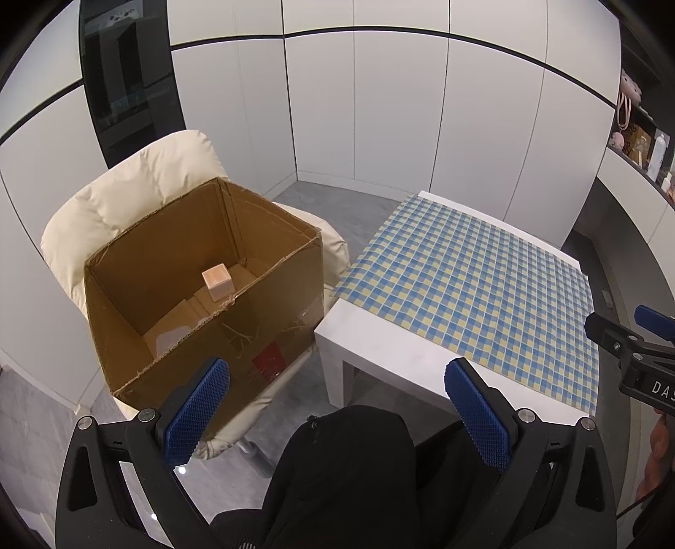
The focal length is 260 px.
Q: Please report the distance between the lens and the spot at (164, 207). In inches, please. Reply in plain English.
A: The depth of the spot at (164, 207) is 14.0 in.
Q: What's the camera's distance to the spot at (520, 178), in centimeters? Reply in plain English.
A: The distance between the lens and the spot at (520, 178) is 100.2 cm.
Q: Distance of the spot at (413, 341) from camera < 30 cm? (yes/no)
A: no
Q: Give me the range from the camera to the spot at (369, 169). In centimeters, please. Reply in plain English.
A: The camera sees the spot at (369, 169) at a depth of 141.8 cm.
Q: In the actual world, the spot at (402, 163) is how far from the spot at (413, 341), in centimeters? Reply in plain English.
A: As the crow flies, the spot at (402, 163) to the spot at (413, 341) is 121.4 cm.
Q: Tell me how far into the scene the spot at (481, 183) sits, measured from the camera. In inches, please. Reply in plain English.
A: The z-distance from the camera to the spot at (481, 183) is 45.2 in.
